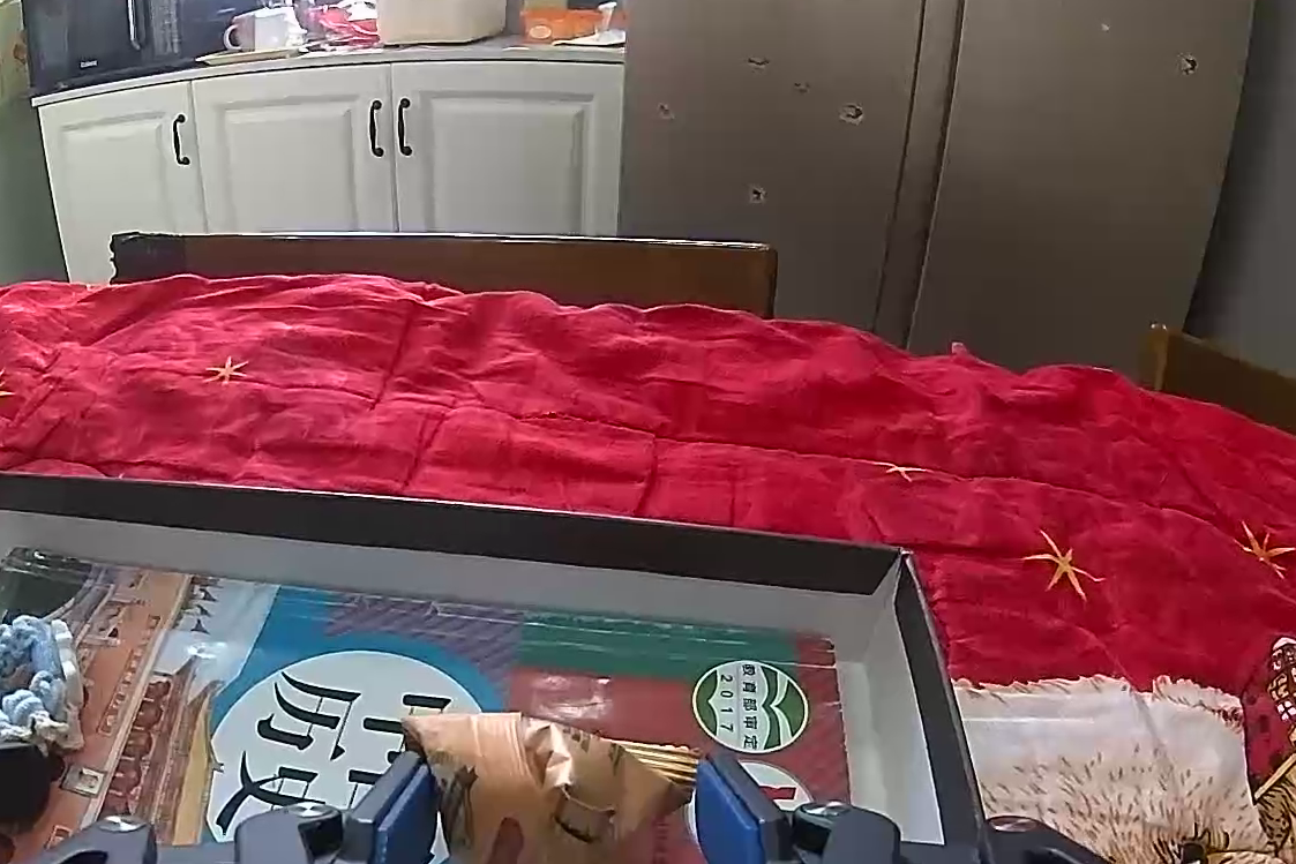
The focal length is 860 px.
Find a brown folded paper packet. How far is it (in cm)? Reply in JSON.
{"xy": [541, 794], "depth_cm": 12.7}
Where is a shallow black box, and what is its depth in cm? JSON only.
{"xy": [403, 517], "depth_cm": 22.7}
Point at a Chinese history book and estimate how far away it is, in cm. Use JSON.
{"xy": [345, 713], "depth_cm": 20.9}
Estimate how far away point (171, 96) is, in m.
1.45
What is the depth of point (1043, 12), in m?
0.85
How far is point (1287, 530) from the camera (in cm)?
28.3
